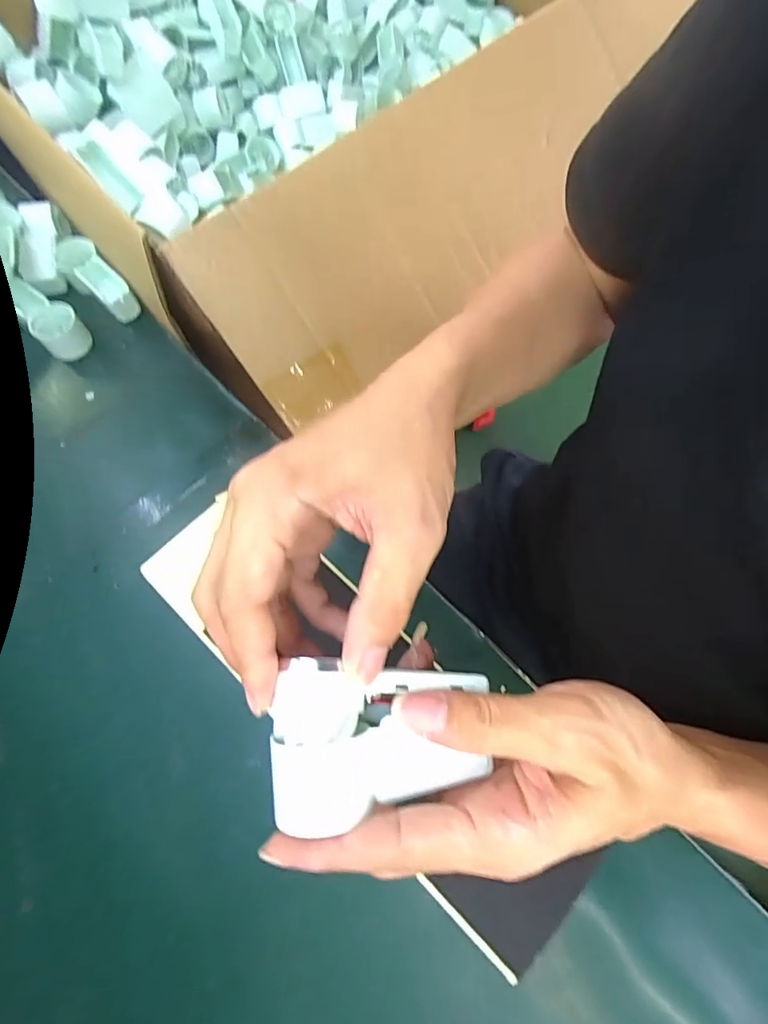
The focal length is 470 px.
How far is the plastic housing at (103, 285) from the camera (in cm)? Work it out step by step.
Edge pixels: (61, 240), (132, 322)
Physical span ≈ 10.6 cm
Apparent span = √((132 - 61)² + (322 - 240)²) = 108 px
Depth = focal length × physical span / apparent span = 470 × 10.6 / 108 = 46.1 cm
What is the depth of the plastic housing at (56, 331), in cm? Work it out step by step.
Edge pixels: (41, 308), (83, 358)
Physical span ≈ 6.1 cm
Apparent span = √((83 - 41)² + (358 - 308)²) = 65 px
Depth = focal length × physical span / apparent span = 470 × 6.1 / 65 = 44.1 cm
